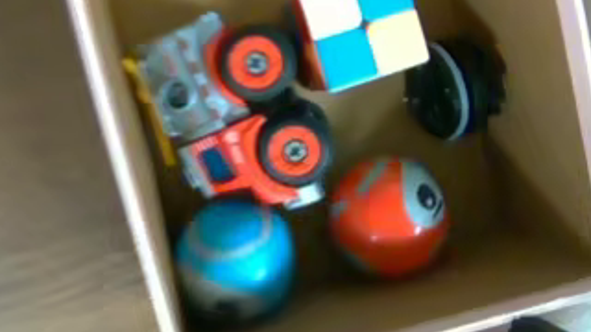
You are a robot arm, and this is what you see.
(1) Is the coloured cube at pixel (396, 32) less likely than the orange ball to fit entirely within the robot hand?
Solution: no
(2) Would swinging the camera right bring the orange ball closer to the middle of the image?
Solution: yes
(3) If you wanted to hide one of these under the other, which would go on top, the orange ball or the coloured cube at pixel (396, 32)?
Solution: the orange ball
